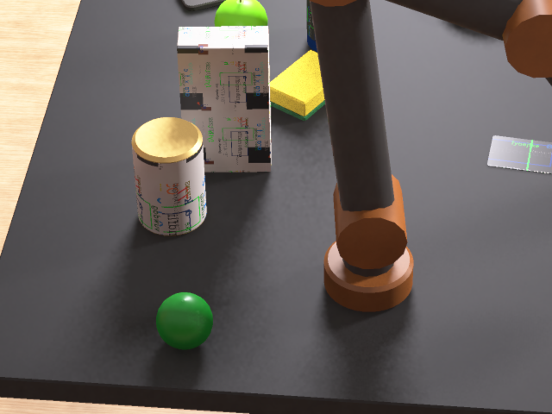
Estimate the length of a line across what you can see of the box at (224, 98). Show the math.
True span ≈ 9.5 cm
Opposite edges: (180, 100), (269, 98)
Apparent span = √((269 - 180)² + (100 - 98)²) = 89 px
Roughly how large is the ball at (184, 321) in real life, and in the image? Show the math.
True span ≈ 5.5 cm
Opposite edges: (184, 292), (184, 348)
Apparent span = 348 - 292 = 56 px
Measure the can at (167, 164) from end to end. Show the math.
True span ≈ 12.6 cm
Opposite edges: (165, 117), (172, 235)
Apparent span = √((172 - 165)² + (235 - 117)²) = 118 px
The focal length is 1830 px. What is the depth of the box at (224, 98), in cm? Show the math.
Depth = focal length × true span / apparent span = 1830 × 9.5 / 89 = 195.3 cm
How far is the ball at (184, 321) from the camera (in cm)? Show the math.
Depth = focal length × true span / apparent span = 1830 × 5.5 / 56 = 179.7 cm
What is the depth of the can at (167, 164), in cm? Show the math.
Depth = focal length × true span / apparent span = 1830 × 12.6 / 118 = 195.4 cm
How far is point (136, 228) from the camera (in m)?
1.961
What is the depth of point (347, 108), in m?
1.704
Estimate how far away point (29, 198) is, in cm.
200.0
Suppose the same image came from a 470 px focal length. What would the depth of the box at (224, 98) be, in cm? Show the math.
Depth = focal length × true span / apparent span = 470 × 9.5 / 89 = 50.2 cm
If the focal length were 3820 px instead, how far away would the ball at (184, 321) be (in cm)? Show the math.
Depth = focal length × true span / apparent span = 3820 × 5.5 / 56 = 375.2 cm
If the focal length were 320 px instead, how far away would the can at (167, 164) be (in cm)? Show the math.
Depth = focal length × true span / apparent span = 320 × 12.6 / 118 = 34.2 cm
